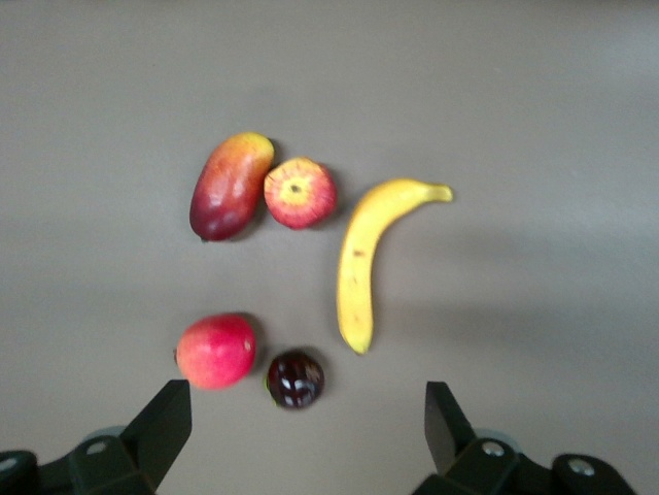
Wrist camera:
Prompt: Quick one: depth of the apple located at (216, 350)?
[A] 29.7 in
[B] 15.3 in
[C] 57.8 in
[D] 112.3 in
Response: B

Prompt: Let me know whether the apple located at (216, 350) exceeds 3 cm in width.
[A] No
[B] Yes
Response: B

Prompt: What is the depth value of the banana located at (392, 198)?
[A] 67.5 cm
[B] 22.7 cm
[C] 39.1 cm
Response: C

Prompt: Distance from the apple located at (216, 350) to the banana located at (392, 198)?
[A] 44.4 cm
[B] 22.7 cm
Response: B

